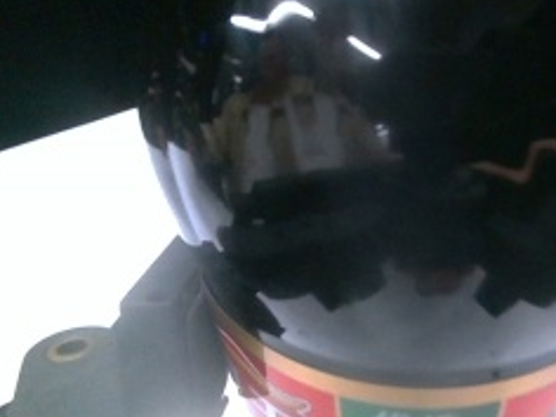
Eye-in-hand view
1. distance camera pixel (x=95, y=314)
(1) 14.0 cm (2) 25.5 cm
(2)
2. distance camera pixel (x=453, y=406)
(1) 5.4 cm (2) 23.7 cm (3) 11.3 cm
(1)
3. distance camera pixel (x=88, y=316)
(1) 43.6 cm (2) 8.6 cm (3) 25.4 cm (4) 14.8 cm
(3)
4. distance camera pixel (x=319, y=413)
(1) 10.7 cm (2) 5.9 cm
(2)
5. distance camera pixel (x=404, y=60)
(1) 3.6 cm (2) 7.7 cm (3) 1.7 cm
(1)
